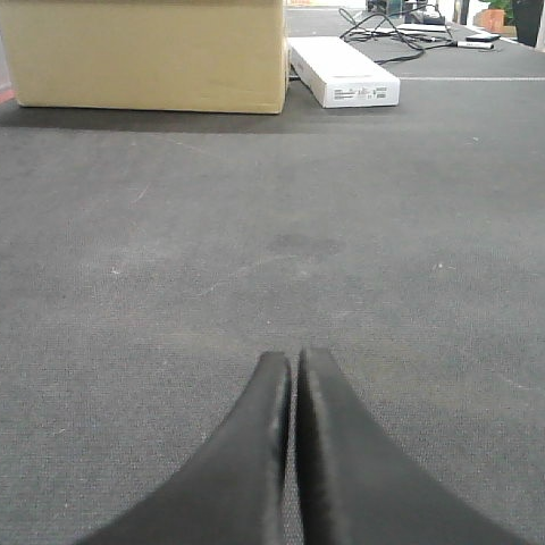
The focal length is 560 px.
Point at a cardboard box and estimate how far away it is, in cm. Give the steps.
Position in the image: (200, 56)
Edges: (7, 56), (286, 56)
Span in pixels = 286 - 7 = 279 px
Real span ≈ 44.7 cm
Distance from the camera = focal length · real span / span in pixels = 560 · 44.7 / 279 = 89.7 cm
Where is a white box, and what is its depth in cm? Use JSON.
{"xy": [341, 76], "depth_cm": 104.1}
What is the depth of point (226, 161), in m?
0.74
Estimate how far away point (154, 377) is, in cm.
36.1
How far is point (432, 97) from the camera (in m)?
1.10
